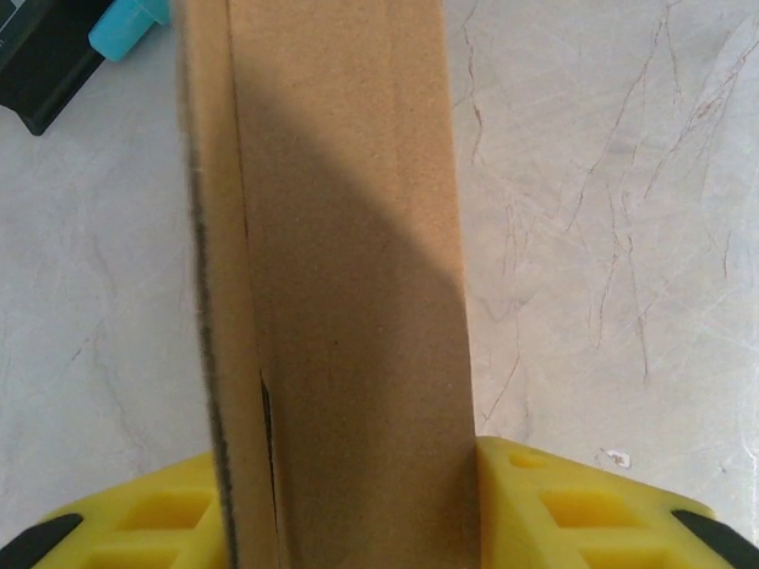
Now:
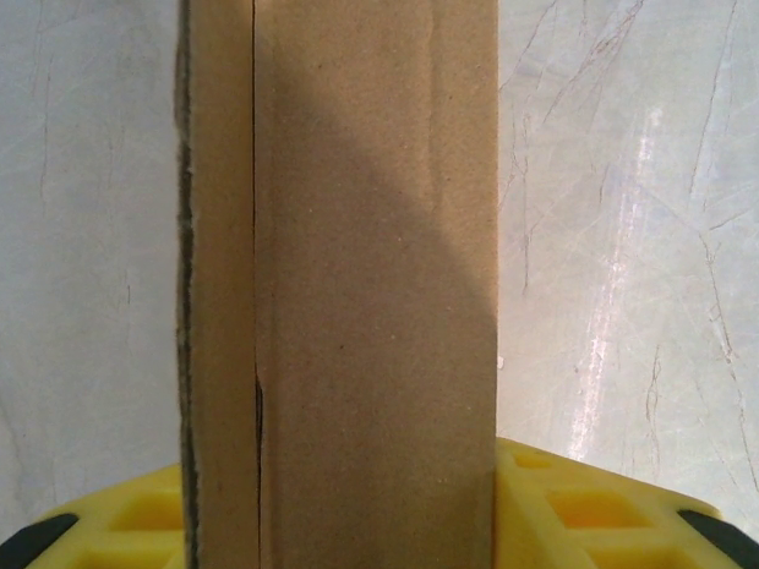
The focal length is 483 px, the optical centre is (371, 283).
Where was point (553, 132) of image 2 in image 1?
[658, 206]
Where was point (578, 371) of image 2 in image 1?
[726, 471]
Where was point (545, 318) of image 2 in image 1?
[674, 409]
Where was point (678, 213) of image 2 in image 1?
out of view
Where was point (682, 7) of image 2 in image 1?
out of view
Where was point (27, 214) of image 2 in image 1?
[168, 328]
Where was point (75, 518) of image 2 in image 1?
on the gripper
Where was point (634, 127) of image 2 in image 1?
[757, 190]
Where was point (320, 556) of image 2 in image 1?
moved
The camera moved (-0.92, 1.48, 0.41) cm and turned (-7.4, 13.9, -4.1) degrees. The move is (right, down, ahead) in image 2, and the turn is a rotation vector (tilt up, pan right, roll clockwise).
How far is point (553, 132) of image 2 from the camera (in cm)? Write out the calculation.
Match in image 1: (658, 206)
Lens distortion: small
Corrected for the turn = (658, 206) rotated by (7.4, -13.9, 4.1) degrees = (528, 167)
Shift in y = 167 - 132 = 35 px
Pixels from centre = 167 - 283 = -116 px
Depth = (focal length * move down - pixels from centre * move ahead) / shift = (483 * 1.48 - (-116) * 0.41) / 35 = (714.84 - (-47.56)) / 35 = 762.4 / 35 = 21.8 cm
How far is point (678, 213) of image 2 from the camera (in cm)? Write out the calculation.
Match in image 1: out of view, so can't triangulate
Depth by eye ~ 20.9 cm
